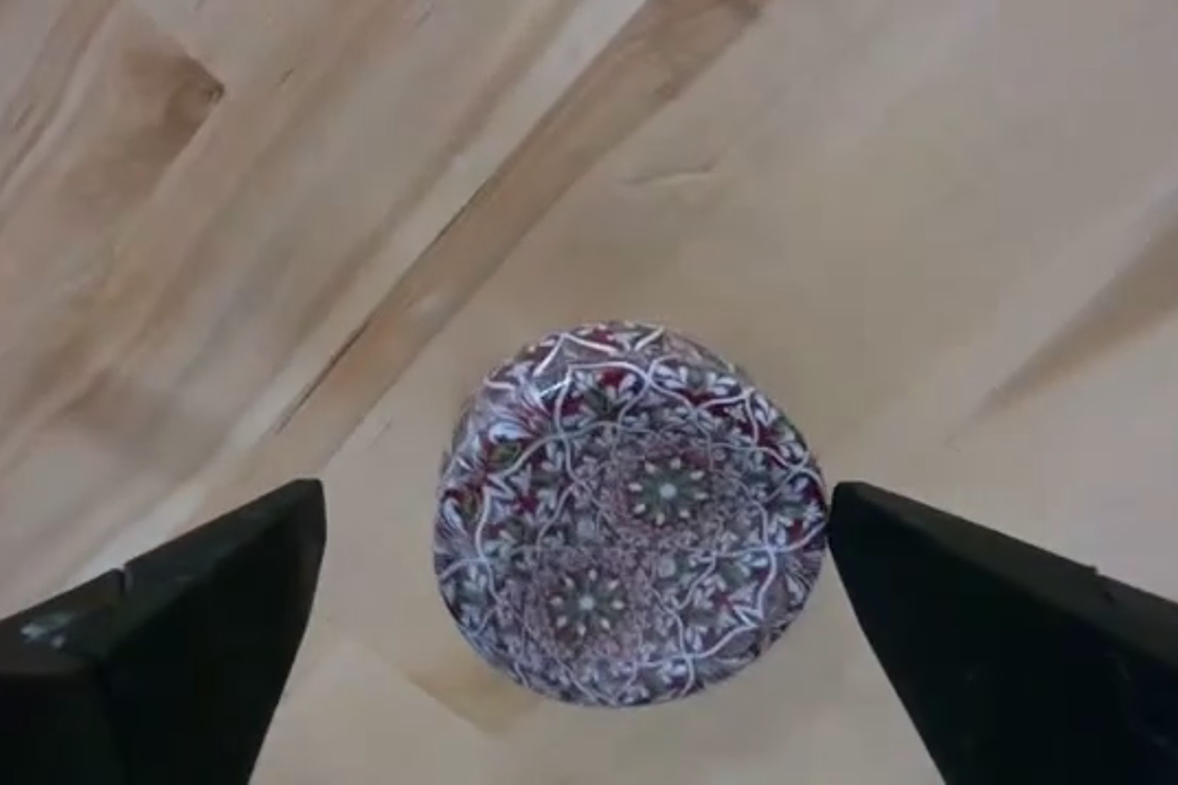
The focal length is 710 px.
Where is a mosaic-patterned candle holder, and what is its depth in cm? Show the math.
Pixel: (632, 512)
Edges: (451, 444), (806, 602)
Size in pixels = sqrt((806 - 451)**2 + (602 - 444)**2) = 389 px
Actual size ~ 6.7 cm
Depth = focal length * actual size / size in pixels = 710 * 6.7 / 389 = 12.2 cm
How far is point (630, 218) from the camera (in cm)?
14.0
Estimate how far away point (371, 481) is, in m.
0.158
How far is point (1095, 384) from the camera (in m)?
0.158
